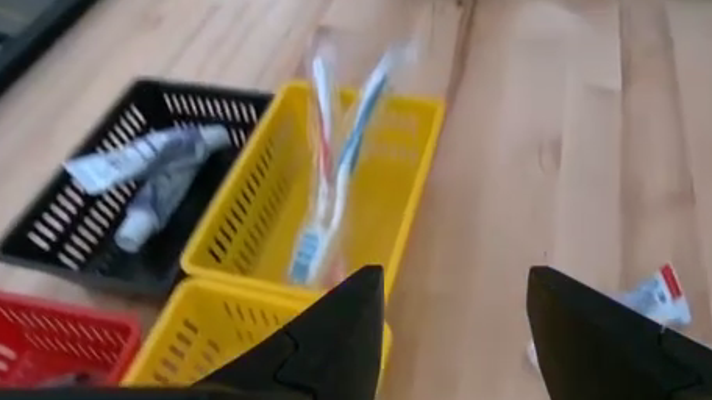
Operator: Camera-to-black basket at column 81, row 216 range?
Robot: About 34.4 cm
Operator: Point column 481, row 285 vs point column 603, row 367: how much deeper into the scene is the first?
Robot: About 23.7 cm
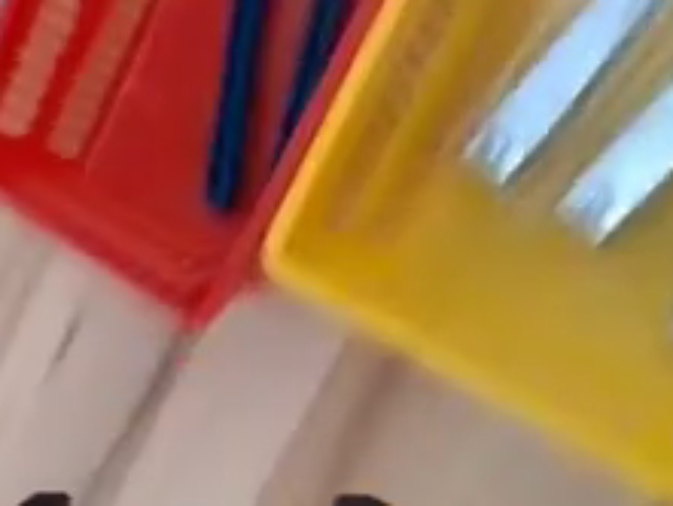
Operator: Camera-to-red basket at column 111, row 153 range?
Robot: About 33.8 cm
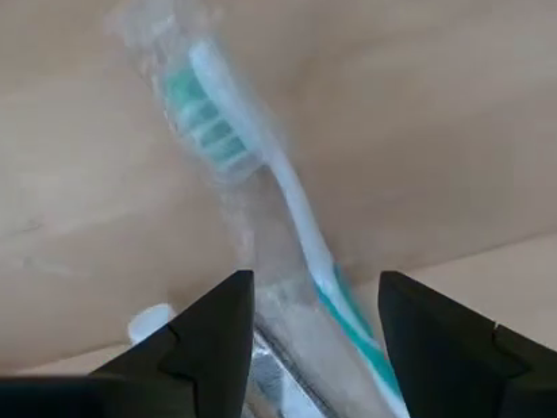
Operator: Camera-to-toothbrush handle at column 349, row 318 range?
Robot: About 14.4 cm
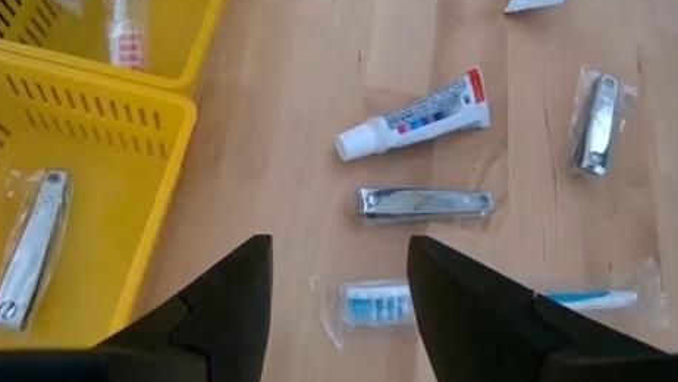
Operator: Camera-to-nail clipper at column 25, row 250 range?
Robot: About 21.1 cm
